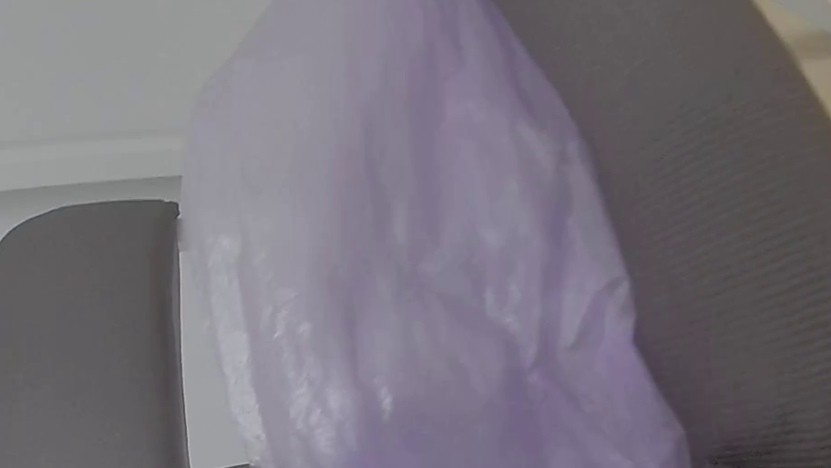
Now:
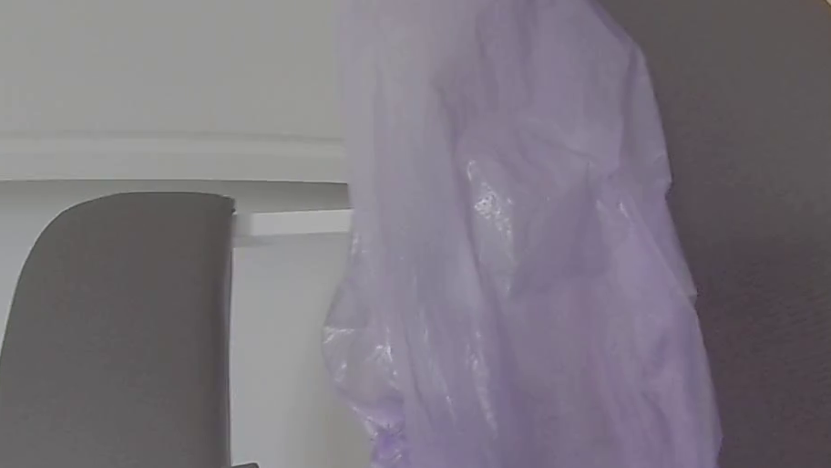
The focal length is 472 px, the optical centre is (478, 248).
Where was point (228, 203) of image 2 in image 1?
[171, 208]
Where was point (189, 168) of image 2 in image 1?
[144, 165]
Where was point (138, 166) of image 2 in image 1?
[92, 167]
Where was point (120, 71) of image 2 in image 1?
[64, 75]
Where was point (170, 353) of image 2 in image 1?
[123, 364]
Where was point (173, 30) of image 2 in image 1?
[112, 29]
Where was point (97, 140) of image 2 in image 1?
[49, 145]
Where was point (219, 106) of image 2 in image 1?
[166, 101]
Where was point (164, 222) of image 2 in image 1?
[110, 230]
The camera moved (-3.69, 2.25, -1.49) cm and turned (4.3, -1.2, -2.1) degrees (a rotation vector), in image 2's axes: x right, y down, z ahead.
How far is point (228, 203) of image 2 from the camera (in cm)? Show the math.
In image 1: (171, 208)
Lens distortion: too large to triangulate
Estimated depth ≈ 41.5 cm
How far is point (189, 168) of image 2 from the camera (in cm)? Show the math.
In image 1: (144, 165)
Lens distortion: too large to triangulate
Estimated depth ≈ 55.4 cm
